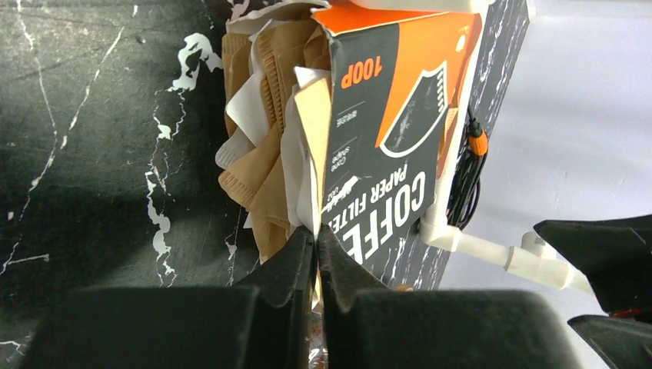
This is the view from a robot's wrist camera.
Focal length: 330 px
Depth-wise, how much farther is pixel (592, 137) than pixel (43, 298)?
534 millimetres
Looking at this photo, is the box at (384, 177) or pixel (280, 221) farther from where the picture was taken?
the box at (384, 177)
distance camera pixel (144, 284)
132 millimetres
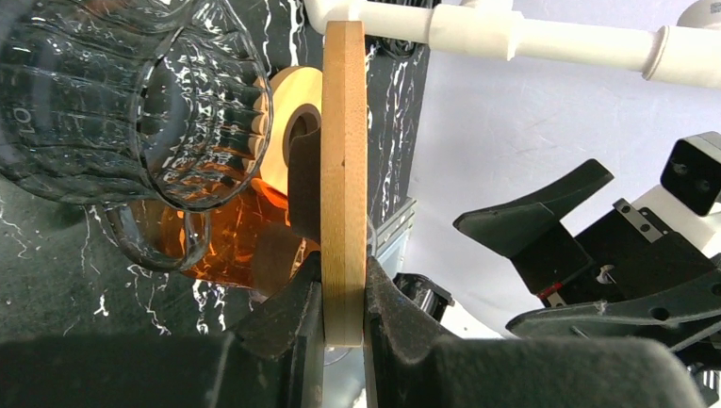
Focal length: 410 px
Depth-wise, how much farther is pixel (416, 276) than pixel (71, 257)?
340 millimetres
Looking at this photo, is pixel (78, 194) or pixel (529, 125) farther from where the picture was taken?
pixel (529, 125)
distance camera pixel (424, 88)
713 millimetres
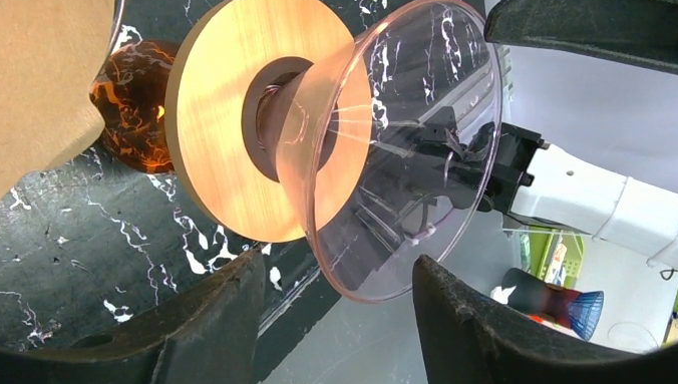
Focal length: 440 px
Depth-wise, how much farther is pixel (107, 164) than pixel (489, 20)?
127 millimetres
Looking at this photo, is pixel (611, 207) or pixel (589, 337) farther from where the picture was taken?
pixel (589, 337)
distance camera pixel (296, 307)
436 millimetres
